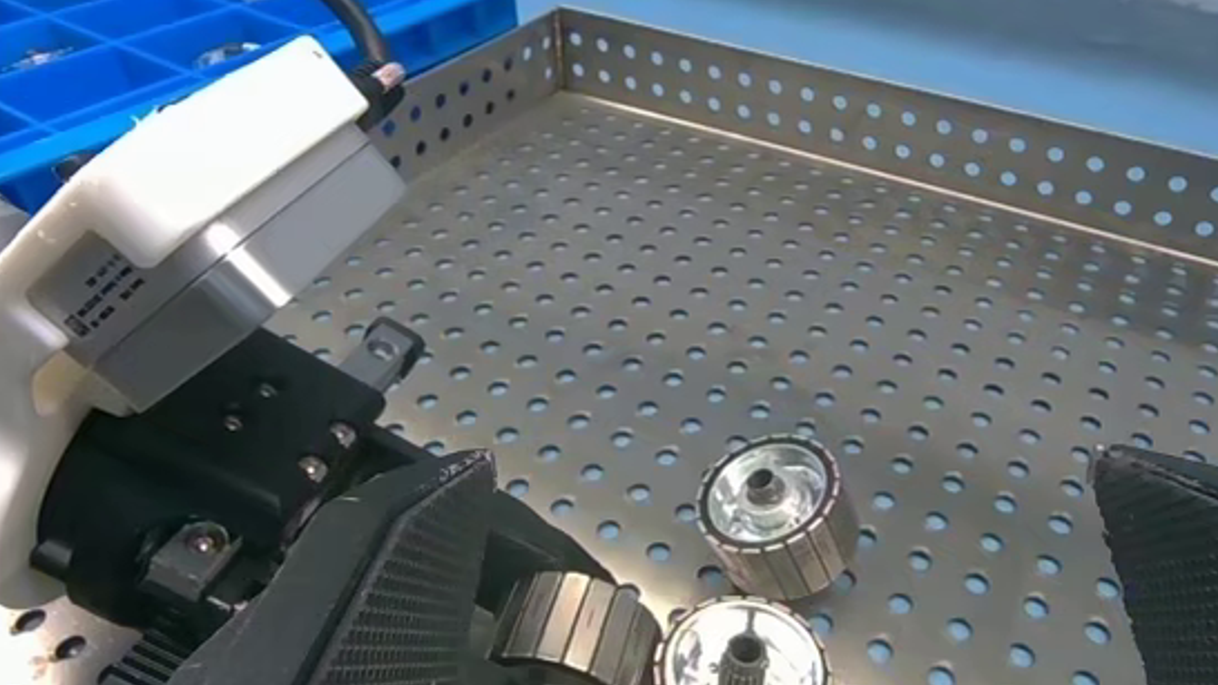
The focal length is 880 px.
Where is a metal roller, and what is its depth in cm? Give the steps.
Pixel: (779, 521)
Edge pixels: (745, 448), (817, 591)
Size in pixels = sqrt((817 - 745)**2 + (591 - 448)**2) = 160 px
True size ~ 4.2 cm
Depth = focal length * true size / size in pixels = 880 * 4.2 / 160 = 23.1 cm
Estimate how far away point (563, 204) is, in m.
0.369
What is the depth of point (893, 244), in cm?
35.6
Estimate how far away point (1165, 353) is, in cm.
31.7
